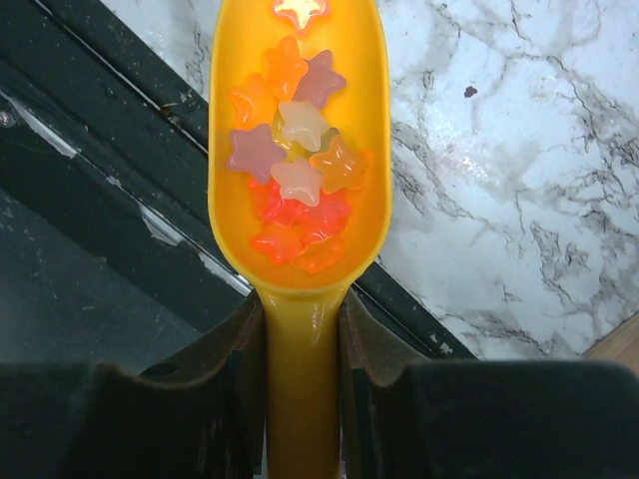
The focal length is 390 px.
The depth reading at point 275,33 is 13.5cm.
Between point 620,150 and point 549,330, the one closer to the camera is point 620,150.
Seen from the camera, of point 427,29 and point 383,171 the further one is point 427,29.
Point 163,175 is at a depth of 29.7cm.
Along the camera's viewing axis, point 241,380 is 8.0cm out.
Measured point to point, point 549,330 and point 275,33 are 35.7cm apart.
